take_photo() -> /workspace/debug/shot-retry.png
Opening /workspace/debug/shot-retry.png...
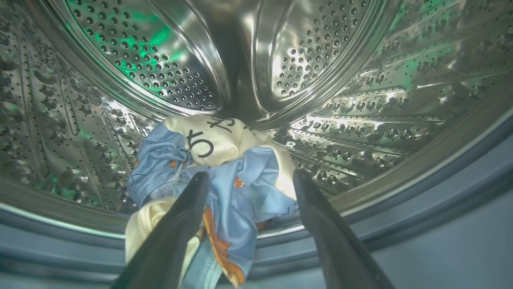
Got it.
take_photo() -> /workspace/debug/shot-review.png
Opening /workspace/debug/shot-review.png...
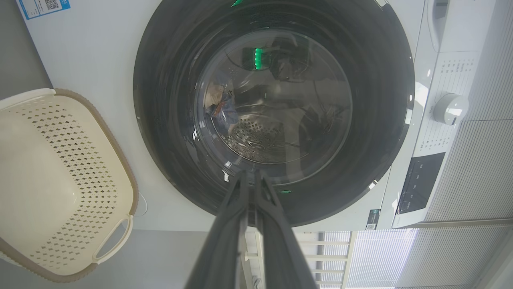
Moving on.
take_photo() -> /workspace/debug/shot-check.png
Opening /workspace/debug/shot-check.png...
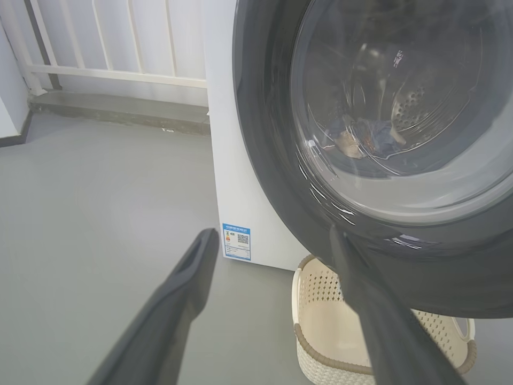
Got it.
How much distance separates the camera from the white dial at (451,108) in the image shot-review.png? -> 13.5 in.
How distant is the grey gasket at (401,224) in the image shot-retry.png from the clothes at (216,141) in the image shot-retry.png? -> 6.2 in.
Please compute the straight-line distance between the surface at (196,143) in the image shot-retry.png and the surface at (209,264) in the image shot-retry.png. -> 4.2 in.
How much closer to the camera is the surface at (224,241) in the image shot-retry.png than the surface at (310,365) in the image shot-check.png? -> 9.8 in.
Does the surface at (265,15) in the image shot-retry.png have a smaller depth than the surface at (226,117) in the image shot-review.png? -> Yes.
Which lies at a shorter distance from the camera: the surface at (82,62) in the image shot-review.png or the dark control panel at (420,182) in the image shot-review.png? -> The surface at (82,62) in the image shot-review.png.
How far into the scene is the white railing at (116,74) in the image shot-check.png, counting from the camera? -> 57.4 in.
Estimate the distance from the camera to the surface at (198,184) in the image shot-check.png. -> 41.8 in.
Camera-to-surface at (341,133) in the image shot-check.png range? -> 17.6 in.
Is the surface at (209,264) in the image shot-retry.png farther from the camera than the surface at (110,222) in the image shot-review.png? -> No.
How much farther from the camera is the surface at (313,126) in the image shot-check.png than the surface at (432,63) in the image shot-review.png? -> 5.1 in.
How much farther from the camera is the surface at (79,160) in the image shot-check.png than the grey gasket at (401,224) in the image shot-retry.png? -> 43.2 in.
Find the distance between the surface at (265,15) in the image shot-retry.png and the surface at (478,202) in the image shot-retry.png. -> 12.6 in.
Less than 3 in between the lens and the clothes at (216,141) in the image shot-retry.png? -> No.
